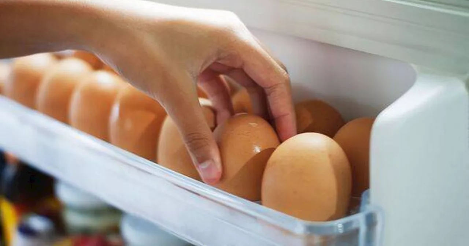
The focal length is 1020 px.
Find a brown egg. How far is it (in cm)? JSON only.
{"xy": [308, 178], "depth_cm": 51.1}
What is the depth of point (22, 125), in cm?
68.6
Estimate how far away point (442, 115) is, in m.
0.51
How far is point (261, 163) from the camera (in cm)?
54.7
